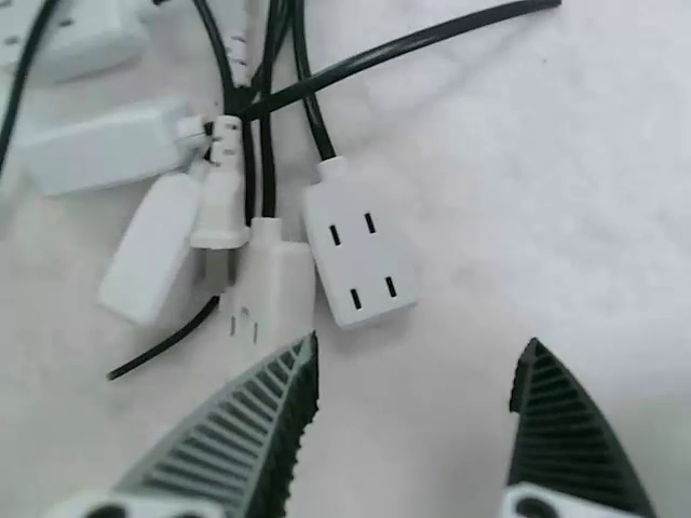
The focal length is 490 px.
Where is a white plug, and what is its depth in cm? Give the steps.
Location: (365, 267)
Edges: (330, 159), (382, 316)
Size in the image = √((382 - 330)² + (316 - 159)²) = 165 px
True size ≈ 5.8 cm
Depth = focal length · true size / size in the image = 490 · 5.8 / 165 = 17.2 cm
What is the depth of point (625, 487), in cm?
7.7
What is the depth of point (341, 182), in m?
0.172
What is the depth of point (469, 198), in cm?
17.7
